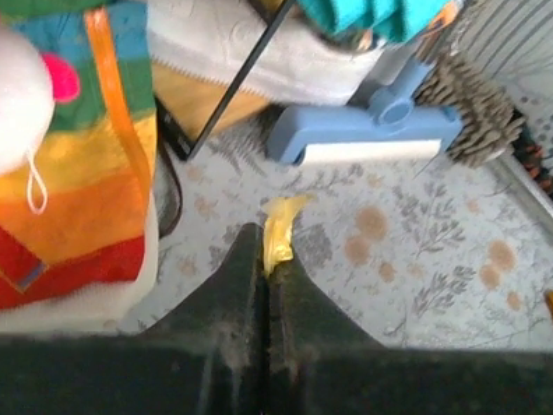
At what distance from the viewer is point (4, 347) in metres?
0.035

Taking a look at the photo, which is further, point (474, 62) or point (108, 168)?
point (474, 62)

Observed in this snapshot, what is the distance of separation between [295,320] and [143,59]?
43.0 cm

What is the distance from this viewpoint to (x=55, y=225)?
388 mm

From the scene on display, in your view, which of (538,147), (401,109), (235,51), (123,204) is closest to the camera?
(123,204)

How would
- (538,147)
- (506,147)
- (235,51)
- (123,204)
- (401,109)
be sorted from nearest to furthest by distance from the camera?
1. (123,204)
2. (235,51)
3. (401,109)
4. (506,147)
5. (538,147)

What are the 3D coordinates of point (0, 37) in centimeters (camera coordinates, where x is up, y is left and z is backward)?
(11.8, 19.1, -36.6)

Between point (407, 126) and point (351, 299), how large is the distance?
0.200 meters

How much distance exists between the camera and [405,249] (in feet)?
1.963

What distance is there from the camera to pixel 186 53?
0.506m

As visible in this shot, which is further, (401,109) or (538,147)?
(538,147)

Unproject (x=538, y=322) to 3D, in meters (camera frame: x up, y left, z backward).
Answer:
(-0.133, -0.306, -0.639)

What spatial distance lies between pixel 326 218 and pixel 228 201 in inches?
4.35

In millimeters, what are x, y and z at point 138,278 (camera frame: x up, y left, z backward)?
(-54, 105, -414)

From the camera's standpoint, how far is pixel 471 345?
58.5 centimetres

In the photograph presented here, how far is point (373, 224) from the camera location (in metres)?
0.592

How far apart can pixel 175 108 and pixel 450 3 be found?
0.257m

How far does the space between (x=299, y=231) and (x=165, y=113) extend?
0.175 metres

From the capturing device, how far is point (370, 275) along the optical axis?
57.0cm

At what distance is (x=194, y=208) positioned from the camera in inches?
19.79

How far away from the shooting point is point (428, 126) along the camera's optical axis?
614 mm

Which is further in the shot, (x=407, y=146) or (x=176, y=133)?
(x=407, y=146)

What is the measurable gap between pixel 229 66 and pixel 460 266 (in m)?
0.340
